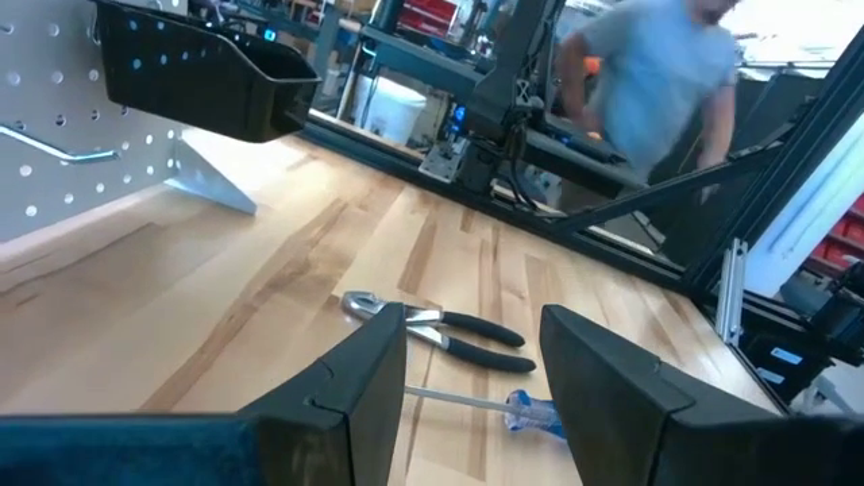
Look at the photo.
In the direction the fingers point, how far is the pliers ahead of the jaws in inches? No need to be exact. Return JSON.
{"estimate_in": 8}
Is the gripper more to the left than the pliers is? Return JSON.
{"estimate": false}
